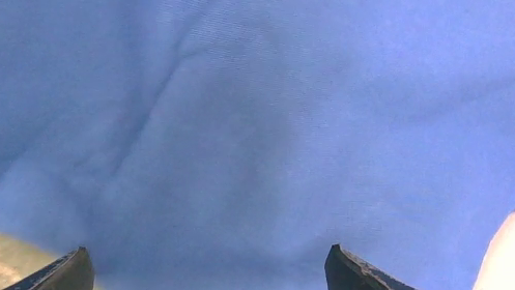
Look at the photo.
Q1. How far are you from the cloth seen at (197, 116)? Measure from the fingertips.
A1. 57 mm

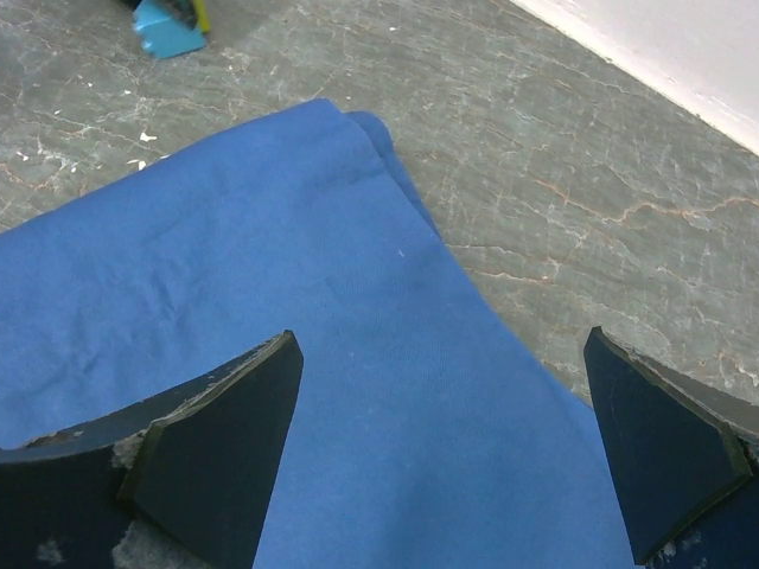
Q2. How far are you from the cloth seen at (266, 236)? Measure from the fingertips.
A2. 159 mm

